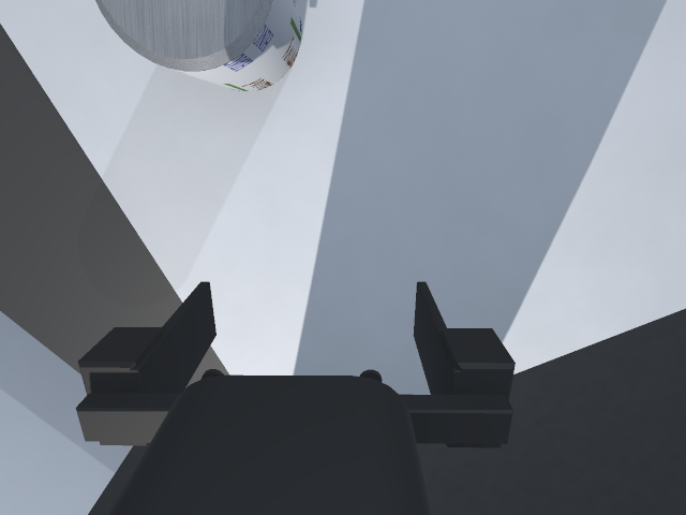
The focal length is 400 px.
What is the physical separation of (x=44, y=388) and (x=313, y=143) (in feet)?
1.714

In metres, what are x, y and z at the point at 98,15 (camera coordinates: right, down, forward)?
(-0.155, -0.153, 0.254)

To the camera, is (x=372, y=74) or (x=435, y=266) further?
(x=435, y=266)

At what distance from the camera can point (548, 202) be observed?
29.0cm

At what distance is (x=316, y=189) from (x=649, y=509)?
2.080 metres

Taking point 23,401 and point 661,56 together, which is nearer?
point 661,56

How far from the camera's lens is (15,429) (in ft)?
1.565

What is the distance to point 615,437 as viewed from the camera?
148.6 cm

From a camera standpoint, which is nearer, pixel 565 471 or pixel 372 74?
pixel 372 74

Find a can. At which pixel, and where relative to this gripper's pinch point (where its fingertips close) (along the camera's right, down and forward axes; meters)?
(212, 37), offset (-0.041, -0.106, 0.015)

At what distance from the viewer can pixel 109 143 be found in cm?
27.8

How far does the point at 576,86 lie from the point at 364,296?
20.5 centimetres

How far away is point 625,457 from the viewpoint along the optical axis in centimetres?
151.6

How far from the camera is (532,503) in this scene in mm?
1587

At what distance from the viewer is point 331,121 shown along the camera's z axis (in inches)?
10.77

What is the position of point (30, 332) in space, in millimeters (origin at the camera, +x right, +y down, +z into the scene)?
(-253, 60, 326)

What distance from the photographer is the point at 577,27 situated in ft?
0.839

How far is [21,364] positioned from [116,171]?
1.368 ft
